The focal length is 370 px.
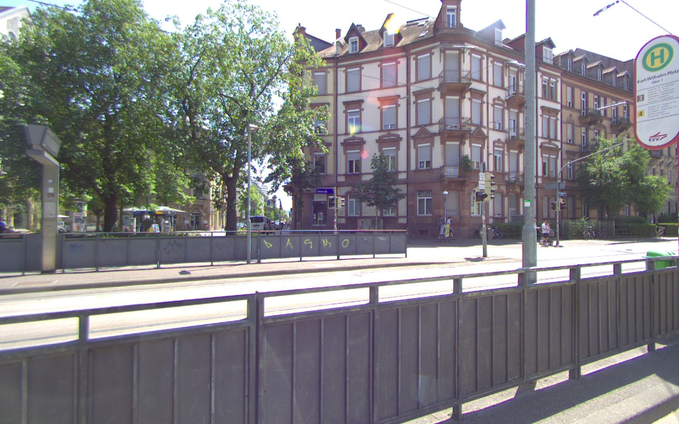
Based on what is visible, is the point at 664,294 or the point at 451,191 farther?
the point at 451,191

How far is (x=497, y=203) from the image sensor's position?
1288 inches

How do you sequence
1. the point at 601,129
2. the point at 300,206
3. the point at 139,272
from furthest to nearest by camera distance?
the point at 601,129, the point at 300,206, the point at 139,272

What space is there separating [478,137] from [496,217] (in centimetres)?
690

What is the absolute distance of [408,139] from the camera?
31.6 m

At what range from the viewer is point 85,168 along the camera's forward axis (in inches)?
658

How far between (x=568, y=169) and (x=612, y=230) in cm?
784

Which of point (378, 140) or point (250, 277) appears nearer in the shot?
point (250, 277)

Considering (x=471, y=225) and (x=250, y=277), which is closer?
(x=250, y=277)

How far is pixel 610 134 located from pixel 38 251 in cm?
5172

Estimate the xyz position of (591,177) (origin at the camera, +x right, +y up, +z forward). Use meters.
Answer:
(22.58, 2.97, 33.02)

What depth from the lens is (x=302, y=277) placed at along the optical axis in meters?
9.62

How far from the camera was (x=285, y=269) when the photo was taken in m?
10.1

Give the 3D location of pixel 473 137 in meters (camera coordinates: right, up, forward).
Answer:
(11.18, 5.97, 30.81)

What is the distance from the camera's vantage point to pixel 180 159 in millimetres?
17932

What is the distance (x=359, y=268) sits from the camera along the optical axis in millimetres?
11117

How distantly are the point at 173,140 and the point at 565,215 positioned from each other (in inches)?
1165

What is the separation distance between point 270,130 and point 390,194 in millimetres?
11750

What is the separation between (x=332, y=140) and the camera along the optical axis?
3442 centimetres

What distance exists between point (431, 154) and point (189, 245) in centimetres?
2353

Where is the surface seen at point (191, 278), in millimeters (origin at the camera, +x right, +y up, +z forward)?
(-3551, -1536, 8947)

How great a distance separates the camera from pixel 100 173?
63.7 ft

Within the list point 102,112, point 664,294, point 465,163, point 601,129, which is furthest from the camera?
point 601,129
